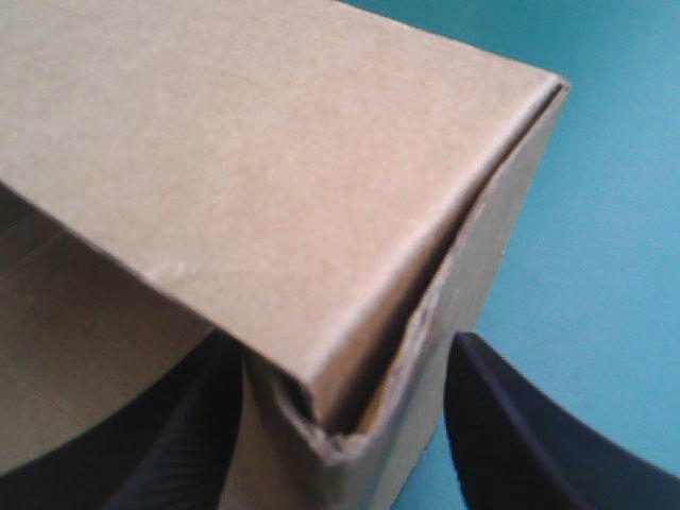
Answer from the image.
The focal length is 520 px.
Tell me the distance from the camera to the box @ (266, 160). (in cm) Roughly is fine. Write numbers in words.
Ten centimetres
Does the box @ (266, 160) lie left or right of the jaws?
Left
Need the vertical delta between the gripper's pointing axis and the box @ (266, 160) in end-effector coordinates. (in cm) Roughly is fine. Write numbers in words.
Up: five centimetres
